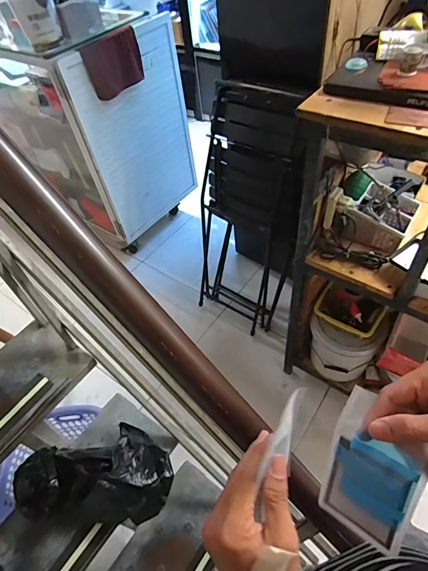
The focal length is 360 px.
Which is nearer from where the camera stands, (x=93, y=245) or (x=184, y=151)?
(x=93, y=245)

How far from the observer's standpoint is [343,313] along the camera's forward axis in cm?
116.0

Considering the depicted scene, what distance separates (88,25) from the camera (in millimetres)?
1278

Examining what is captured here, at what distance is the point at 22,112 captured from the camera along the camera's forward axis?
1575 millimetres

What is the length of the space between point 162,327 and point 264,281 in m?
1.18

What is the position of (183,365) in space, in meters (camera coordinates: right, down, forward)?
(-0.032, 0.084, 0.373)

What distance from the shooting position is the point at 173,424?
2.623 ft

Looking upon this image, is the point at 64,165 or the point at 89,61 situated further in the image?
the point at 64,165

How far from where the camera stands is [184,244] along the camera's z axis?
2.20 m

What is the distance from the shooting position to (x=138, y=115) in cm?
153.8

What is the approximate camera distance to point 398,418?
301 millimetres

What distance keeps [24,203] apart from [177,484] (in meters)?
0.87

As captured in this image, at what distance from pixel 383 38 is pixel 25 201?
2.643ft

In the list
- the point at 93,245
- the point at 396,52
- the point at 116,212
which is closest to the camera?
the point at 93,245

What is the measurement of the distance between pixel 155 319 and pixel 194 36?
2.51 m

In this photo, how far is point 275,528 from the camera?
0.29 m

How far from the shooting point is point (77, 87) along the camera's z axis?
127.9cm

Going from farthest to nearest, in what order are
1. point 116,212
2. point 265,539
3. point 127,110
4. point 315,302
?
1. point 116,212
2. point 127,110
3. point 315,302
4. point 265,539

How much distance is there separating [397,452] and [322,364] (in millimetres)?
975

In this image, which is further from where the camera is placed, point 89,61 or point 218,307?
point 218,307

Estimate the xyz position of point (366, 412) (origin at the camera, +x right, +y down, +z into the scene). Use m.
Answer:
(0.139, 0.116, 0.327)

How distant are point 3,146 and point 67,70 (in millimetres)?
1151

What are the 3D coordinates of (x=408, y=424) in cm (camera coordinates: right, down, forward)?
(15.9, 11.4, 29.3)
